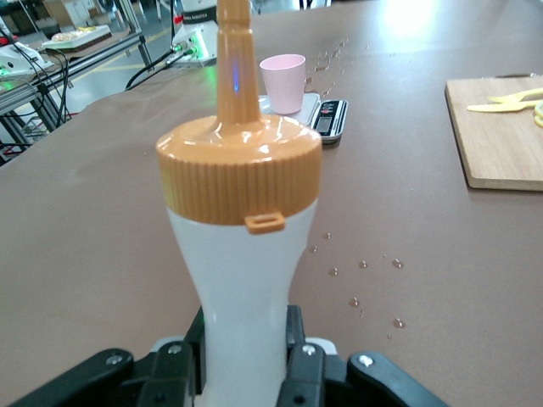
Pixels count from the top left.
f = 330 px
Work out how far pixel (133,333) is from the camera's viewpoint.
Answer:
About 0.331 metres.
Work out how far pixel (106,181) is from the camera's viewpoint.
Answer:
About 0.573 metres.
Work out how far pixel (313,281) is from the camera's viewpoint.
Answer:
About 0.345 metres.
Work out how far pixel (393,209) is from the camera's viewpoint.
Answer:
About 0.410 metres.
